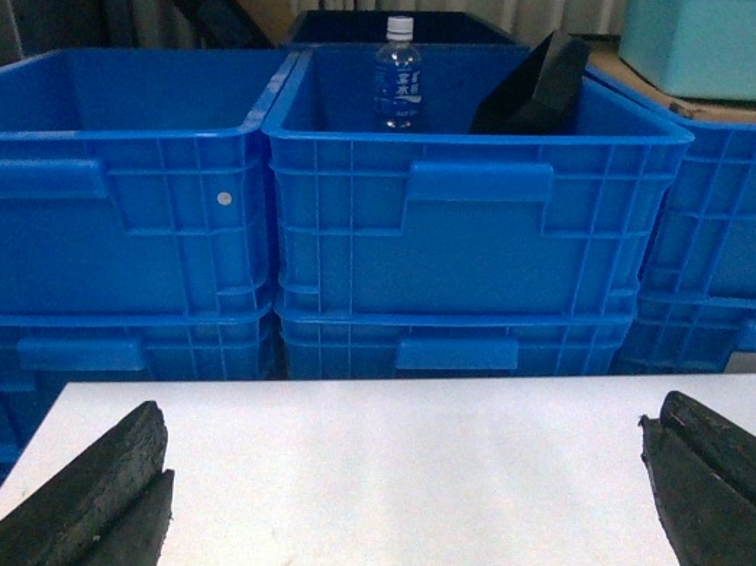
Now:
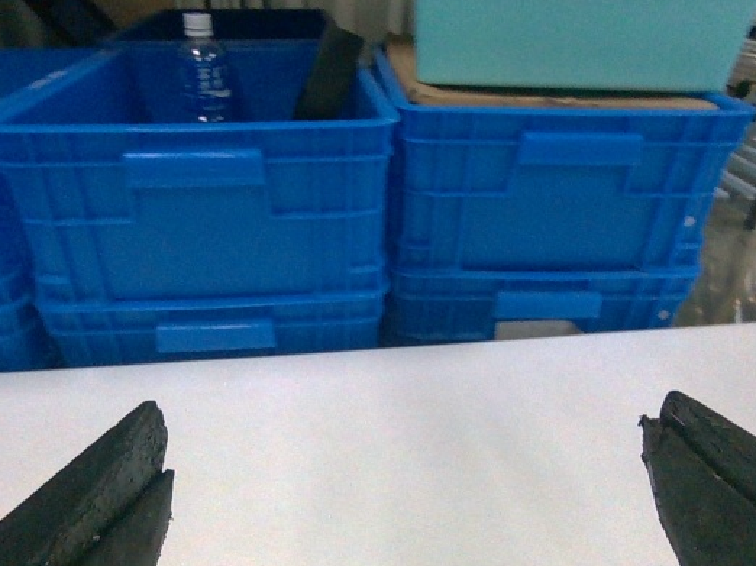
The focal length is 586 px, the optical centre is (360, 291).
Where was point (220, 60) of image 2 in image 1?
[417, 64]
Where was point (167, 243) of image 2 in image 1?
[426, 258]
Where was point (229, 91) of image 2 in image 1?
[420, 97]
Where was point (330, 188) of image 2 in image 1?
[609, 207]
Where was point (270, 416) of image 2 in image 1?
[538, 445]
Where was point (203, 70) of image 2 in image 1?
[403, 74]
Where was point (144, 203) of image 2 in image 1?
[414, 215]
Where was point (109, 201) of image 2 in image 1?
[379, 212]
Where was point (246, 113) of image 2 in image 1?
[424, 119]
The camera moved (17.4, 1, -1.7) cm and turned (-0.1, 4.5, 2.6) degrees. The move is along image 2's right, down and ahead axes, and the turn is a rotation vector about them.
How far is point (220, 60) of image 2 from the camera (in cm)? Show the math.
Match in image 1: (417, 64)
Lens distortion: small
With the camera's turn undone = (417, 64) rotated by (0.1, -4.5, -2.6) degrees = (361, 62)
Parallax in x = 361 − 220 = 141 px
Pixels from centre = 361 − 360 = 1 px
Depth = (focal length × move right − pixels from centre × move ahead) / parallax = (586 × 17.4 − 1 × (-1.7)) / 141 = (10196.4 − (-1.7)) / 141 = 10198.1 / 141 = 72.3 cm
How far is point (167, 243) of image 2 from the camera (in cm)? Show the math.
Match in image 1: (426, 258)
Lens distortion: small
With the camera's turn undone = (426, 258) rotated by (0.1, -4.5, -2.6) degrees = (378, 255)
Parallax in x = 378 − 167 = 211 px
Pixels from centre = 378 − 360 = 18 px
Depth = (focal length × move right − pixels from centre × move ahead) / parallax = (586 × 17.4 − 18 × (-1.7)) / 211 = (10196.4 − (-30.6)) / 211 = 10227 / 211 = 48.5 cm
